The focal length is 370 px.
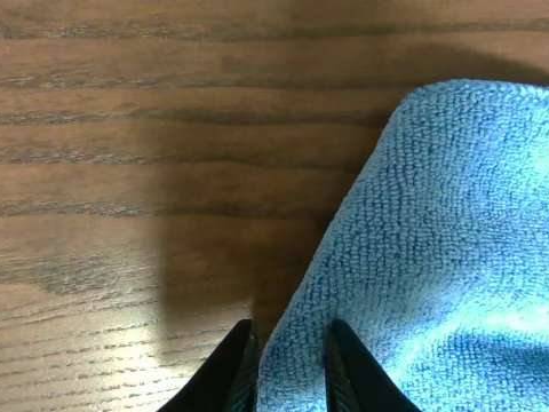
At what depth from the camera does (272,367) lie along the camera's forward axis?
96mm

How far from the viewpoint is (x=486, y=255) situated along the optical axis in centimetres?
10.3

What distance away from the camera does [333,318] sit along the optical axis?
3.82 inches

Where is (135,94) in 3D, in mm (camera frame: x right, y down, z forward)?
(-39, -31, 104)

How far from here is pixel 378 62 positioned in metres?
0.108

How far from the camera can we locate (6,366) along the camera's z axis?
0.109m

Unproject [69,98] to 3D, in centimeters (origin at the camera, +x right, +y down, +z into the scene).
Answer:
(-5.6, -2.9, 10.3)

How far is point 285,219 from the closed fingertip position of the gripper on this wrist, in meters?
0.034

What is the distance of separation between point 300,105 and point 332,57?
17 millimetres

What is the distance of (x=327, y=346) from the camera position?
90 millimetres

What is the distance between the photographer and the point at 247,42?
105mm

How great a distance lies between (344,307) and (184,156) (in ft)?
0.200

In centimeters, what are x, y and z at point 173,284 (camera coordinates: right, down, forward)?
(-3.0, 2.3, 11.0)

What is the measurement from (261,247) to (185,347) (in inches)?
1.48

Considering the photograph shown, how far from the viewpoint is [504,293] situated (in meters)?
0.103

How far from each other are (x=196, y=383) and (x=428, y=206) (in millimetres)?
75

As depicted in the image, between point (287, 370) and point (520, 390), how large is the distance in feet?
0.230

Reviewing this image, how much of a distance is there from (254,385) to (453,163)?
8.0 centimetres

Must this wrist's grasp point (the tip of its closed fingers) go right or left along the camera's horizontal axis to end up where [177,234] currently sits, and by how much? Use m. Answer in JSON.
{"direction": "left", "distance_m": 0.031}

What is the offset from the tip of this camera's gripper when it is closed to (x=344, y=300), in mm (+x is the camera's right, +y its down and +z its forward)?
(16, -9, 3)

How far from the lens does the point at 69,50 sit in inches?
4.03

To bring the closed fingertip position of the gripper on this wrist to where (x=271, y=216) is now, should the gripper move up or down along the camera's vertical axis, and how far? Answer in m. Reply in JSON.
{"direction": "up", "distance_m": 0.031}
